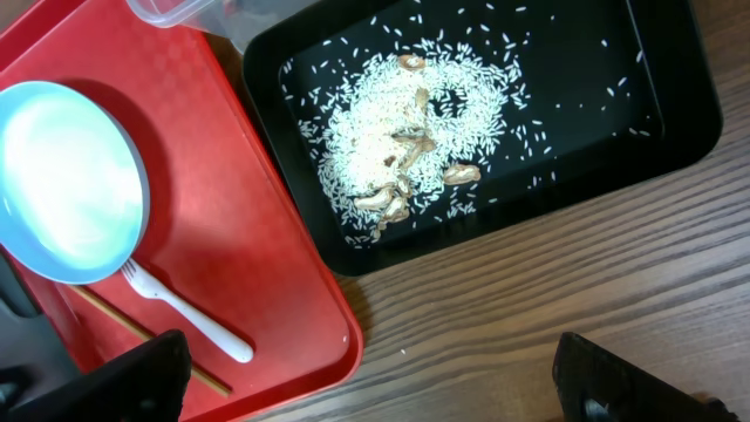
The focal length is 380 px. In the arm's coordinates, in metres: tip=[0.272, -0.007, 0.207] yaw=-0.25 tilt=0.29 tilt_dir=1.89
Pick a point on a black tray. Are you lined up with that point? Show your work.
Black tray: at (600, 162)
Where the gripper would land: (416, 205)
Gap right in the image ≈ 0.132 m
Gap up in the image ≈ 0.036 m
Image right, in the arm's axes = (cos(yaw), sin(yaw)) = (cos(-0.25), sin(-0.25)) = (0.969, -0.247)
Image up, in the arm's axes = (-sin(yaw), cos(yaw)) = (0.247, 0.969)
Move = gap right * image right + gap up * image up = 0.132 * (0.969, -0.247) + 0.036 * (0.247, 0.969) = (0.137, 0.002) m
New position = tip + move = (0.272, -0.007) + (0.137, 0.002) = (0.409, -0.005) m
Distance to move = sqrt(0.137^2 + 0.002^2) = 0.137 m
Lined up (within 0.02 m)? 0.137 >= 0.02, so no
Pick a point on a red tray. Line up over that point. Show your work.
Red tray: at (227, 250)
Where the gripper would land: (416, 205)
Gap right in the image ≈ -0.170 m
Gap up in the image ≈ -0.047 m
Image right, in the arm's axes = (cos(yaw), sin(yaw)) = (cos(-0.25), sin(-0.25)) = (0.969, -0.247)
Image up, in the arm's axes = (-sin(yaw), cos(yaw)) = (0.247, 0.969)
Move = gap right * image right + gap up * image up = -0.170 * (0.969, -0.247) + (-0.047) * (0.247, 0.969) = (-0.176, -0.004) m
New position = tip + move = (0.272, -0.007) + (-0.176, -0.004) = (0.096, -0.011) m
Distance to move = sqrt((-0.176)^2 + (-0.004)^2) = 0.176 m
Lined up before moving (within 0.02 m)? 0.176 >= 0.02, so no
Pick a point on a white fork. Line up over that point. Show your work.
White fork: at (147, 286)
Where the gripper would land: (416, 205)
Gap right in the image ≈ -0.253 m
Gap up in the image ≈ -0.087 m
Image right, in the arm's axes = (cos(yaw), sin(yaw)) = (cos(-0.25), sin(-0.25)) = (0.969, -0.247)
Image up, in the arm's axes = (-sin(yaw), cos(yaw)) = (0.247, 0.969)
Move = gap right * image right + gap up * image up = -0.253 * (0.969, -0.247) + (-0.087) * (0.247, 0.969) = (-0.267, -0.022) m
New position = tip + move = (0.272, -0.007) + (-0.267, -0.022) = (0.005, -0.029) m
Distance to move = sqrt((-0.267)^2 + (-0.022)^2) = 0.268 m
Lined up before moving (within 0.02 m)? 0.268 >= 0.02, so no
